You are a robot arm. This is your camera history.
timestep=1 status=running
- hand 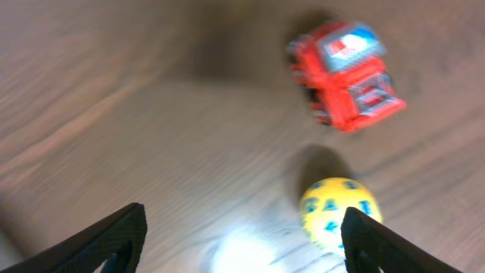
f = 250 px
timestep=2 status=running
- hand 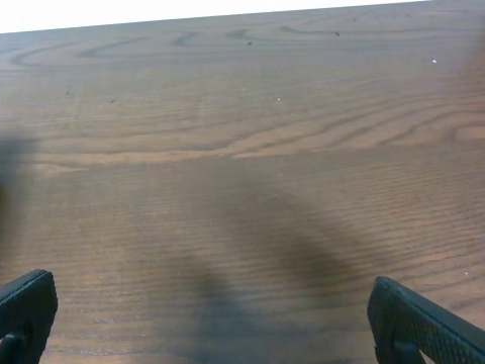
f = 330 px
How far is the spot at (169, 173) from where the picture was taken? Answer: 301mm
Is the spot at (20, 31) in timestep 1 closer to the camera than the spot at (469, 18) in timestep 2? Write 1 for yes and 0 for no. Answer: 1
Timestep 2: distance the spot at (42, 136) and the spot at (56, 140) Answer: 18mm
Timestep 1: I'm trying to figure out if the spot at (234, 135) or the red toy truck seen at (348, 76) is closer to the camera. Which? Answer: The red toy truck seen at (348, 76)
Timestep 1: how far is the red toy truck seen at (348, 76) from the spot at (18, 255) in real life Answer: 382mm
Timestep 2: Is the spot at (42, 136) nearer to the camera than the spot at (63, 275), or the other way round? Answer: The spot at (63, 275)
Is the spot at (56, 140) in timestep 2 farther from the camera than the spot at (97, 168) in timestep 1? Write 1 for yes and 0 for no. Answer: 1
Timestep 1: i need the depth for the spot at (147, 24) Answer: 266mm
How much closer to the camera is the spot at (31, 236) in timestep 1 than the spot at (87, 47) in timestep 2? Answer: 202mm
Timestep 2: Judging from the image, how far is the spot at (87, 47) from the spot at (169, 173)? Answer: 308mm
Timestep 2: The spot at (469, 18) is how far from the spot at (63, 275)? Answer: 658mm
